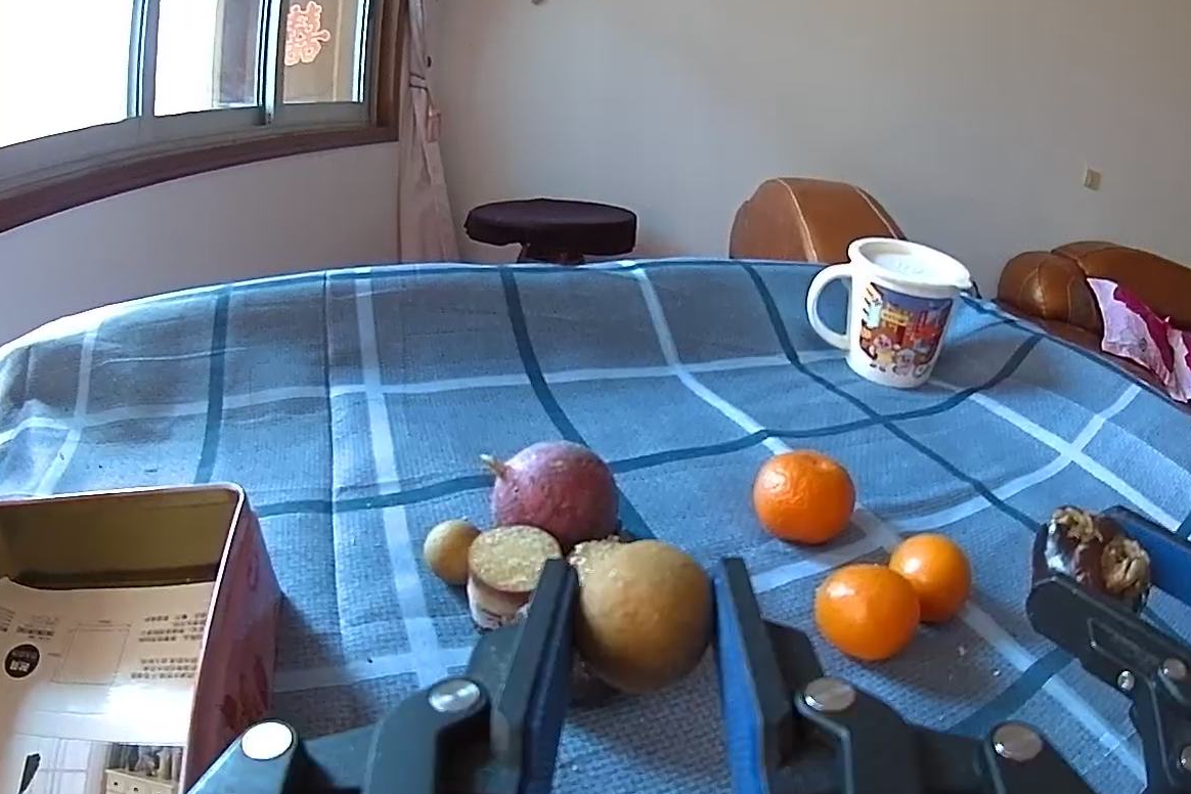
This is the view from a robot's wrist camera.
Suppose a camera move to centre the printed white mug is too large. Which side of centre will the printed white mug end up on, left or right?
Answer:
left
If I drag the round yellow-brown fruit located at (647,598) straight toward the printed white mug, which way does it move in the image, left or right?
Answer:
right
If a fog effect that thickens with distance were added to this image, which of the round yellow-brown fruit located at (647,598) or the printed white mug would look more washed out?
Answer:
the printed white mug
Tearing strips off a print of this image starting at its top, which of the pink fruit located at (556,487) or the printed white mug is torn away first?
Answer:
the printed white mug
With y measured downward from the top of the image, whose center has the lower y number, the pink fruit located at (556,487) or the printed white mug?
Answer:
the printed white mug
